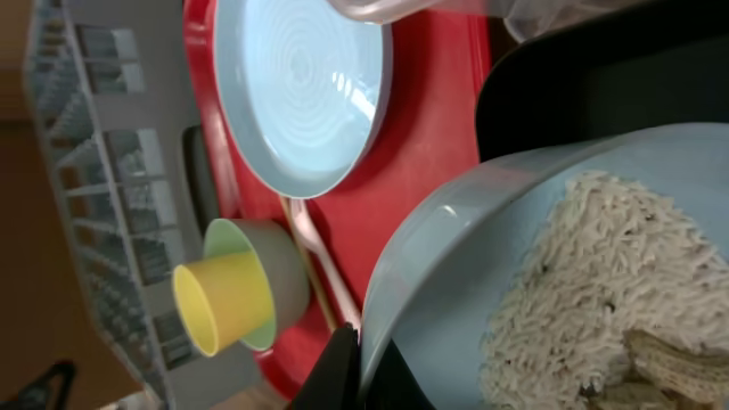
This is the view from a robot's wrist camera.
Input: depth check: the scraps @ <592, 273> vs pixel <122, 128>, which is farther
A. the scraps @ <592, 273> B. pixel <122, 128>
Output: B
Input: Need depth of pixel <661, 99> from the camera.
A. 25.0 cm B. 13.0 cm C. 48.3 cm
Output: B
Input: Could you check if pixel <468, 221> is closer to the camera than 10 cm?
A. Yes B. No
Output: A
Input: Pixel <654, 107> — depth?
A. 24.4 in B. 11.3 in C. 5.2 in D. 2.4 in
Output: C
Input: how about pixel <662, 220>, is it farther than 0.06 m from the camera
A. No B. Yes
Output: B
